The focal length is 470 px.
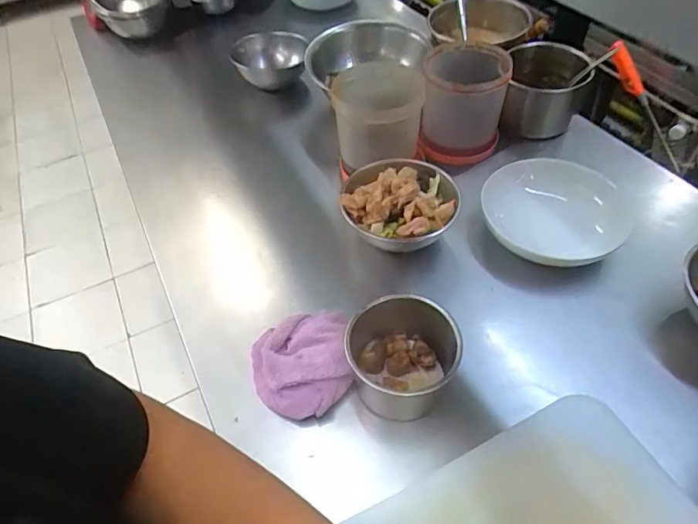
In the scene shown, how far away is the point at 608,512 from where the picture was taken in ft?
1.426

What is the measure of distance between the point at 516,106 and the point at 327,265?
0.509 m

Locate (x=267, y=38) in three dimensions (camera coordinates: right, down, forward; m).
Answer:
(-0.176, -0.483, 1.009)

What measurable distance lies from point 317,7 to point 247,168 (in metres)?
0.578

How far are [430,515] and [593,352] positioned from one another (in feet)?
0.935

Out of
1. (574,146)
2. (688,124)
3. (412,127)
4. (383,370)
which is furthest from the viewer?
(688,124)

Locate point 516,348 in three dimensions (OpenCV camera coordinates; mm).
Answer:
(211, 110, 590)

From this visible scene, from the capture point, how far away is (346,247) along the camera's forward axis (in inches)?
39.40

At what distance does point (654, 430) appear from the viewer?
0.552 m

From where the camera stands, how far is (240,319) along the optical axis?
1.266 m

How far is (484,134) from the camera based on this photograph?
92.1 cm

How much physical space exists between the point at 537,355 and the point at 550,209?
225mm

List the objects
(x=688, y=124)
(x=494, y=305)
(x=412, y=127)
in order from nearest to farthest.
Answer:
(x=494, y=305), (x=412, y=127), (x=688, y=124)

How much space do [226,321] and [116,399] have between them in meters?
0.963

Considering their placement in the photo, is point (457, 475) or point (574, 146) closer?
point (457, 475)

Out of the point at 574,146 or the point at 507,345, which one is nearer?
the point at 507,345

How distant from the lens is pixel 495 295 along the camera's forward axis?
25.48 inches

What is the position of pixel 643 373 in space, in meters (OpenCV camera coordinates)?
(0.355, 0.134, 0.562)

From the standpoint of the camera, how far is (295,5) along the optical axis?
1330mm

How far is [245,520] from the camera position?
0.332 m

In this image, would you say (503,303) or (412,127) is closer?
(503,303)

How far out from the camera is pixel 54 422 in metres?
0.247

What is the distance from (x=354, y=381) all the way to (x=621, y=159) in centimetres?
62.1
